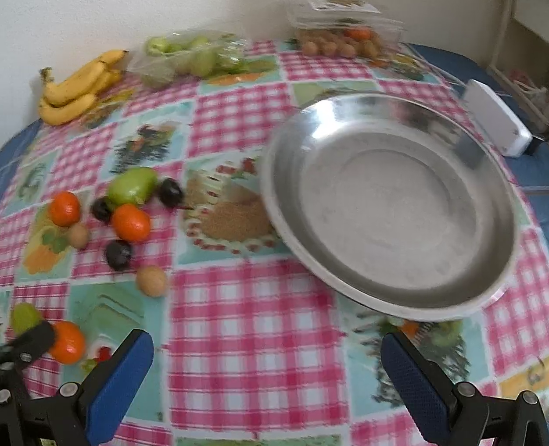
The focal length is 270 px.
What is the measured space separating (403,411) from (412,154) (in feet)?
0.77

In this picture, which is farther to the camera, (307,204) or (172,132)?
(172,132)

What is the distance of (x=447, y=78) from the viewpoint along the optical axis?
336mm

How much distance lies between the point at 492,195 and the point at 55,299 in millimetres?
448

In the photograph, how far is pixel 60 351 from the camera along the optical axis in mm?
146

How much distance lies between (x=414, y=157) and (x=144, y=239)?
10.88 inches

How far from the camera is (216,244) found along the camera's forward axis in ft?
0.70

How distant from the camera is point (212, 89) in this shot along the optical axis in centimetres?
34.2

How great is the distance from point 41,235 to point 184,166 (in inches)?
8.45

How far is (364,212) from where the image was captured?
21.8cm

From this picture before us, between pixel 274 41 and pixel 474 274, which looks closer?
pixel 474 274

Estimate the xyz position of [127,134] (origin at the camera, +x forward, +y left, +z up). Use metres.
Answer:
(0.317, 0.197, 0.126)

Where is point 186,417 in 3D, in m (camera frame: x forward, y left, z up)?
(0.143, 0.061, -0.133)

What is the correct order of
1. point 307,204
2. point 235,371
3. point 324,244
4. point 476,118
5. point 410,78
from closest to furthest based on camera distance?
point 235,371, point 324,244, point 307,204, point 476,118, point 410,78

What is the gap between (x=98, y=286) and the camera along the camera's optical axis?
20.4cm

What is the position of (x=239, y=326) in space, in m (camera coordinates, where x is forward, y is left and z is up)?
(0.178, 0.025, -0.073)

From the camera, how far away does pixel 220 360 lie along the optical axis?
165mm

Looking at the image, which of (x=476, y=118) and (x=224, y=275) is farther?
(x=476, y=118)

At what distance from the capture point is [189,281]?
0.20 m

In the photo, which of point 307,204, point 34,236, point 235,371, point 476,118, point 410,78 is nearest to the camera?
point 235,371

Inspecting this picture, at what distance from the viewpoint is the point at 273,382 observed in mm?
155

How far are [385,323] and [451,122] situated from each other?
0.732ft

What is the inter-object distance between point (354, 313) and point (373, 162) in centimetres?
14.8
